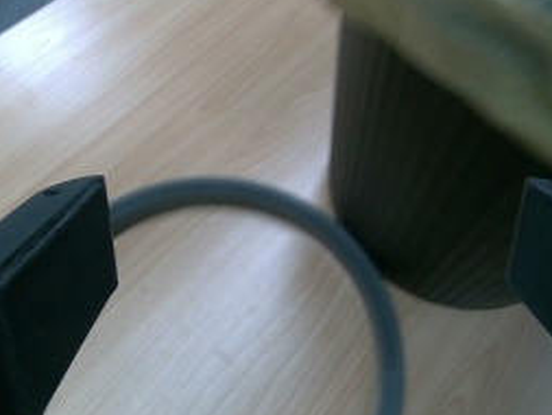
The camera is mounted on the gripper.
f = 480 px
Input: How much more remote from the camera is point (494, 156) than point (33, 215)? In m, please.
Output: 0.115 m.
